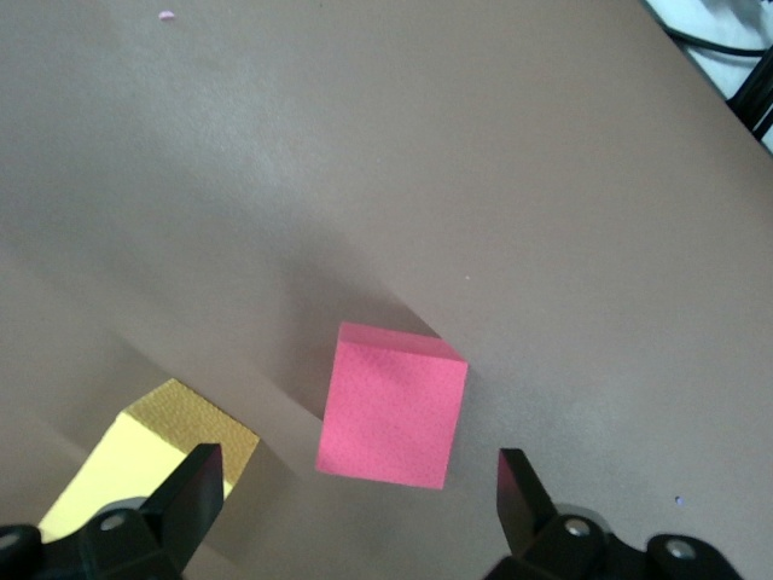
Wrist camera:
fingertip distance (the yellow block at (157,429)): 10.5 cm.
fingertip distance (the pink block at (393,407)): 4.9 cm.
